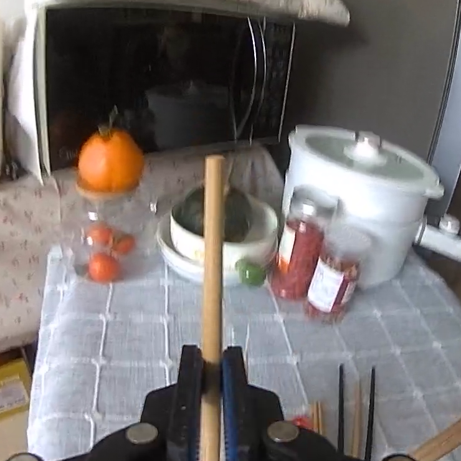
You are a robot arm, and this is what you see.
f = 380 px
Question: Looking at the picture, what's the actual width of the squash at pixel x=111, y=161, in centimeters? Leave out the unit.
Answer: 7.9

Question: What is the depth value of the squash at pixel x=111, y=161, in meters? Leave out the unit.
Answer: 0.417

